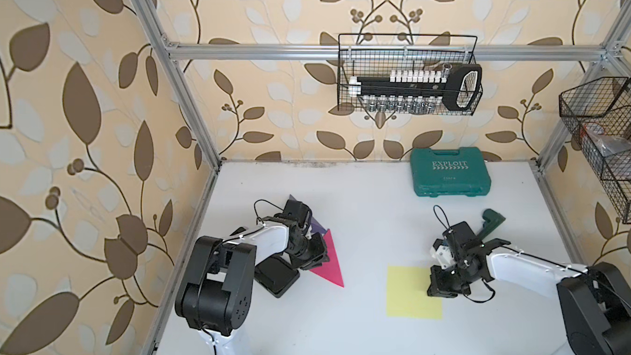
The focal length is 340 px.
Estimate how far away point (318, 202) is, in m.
1.242
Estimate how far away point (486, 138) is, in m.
1.182
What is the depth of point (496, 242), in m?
0.695
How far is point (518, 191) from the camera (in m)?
1.133
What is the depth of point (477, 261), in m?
0.682
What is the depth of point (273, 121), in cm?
114.3
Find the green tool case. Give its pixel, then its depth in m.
(450, 170), 1.138 m
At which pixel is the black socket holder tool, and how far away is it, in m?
(454, 87), 0.855 m
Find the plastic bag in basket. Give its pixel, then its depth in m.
(621, 158), 0.711 m
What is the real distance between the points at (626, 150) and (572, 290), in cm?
40.2
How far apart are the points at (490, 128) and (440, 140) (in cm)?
16.4
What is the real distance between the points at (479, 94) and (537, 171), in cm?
53.6
